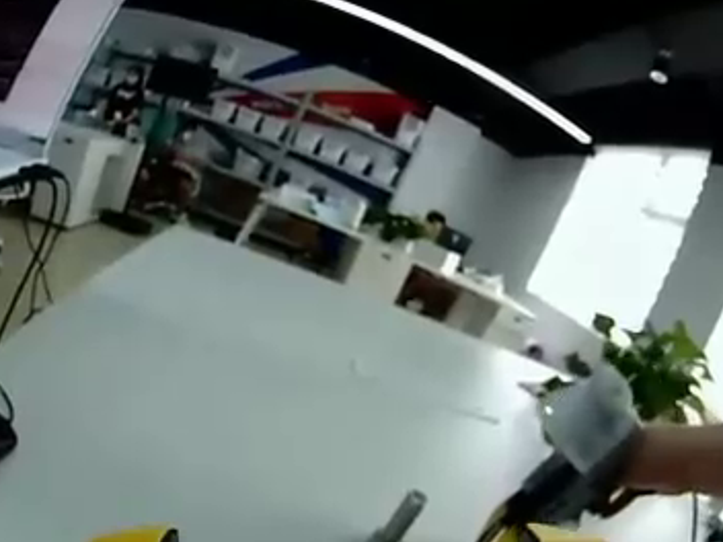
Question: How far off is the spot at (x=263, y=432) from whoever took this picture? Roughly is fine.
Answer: 43 cm

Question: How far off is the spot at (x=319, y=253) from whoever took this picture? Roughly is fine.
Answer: 448 cm

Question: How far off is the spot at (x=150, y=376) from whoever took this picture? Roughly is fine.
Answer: 43 cm

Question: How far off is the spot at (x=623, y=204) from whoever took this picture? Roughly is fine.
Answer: 378 cm

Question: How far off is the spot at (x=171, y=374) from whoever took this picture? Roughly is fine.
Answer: 45 cm

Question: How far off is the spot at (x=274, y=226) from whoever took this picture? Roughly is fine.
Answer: 466 cm

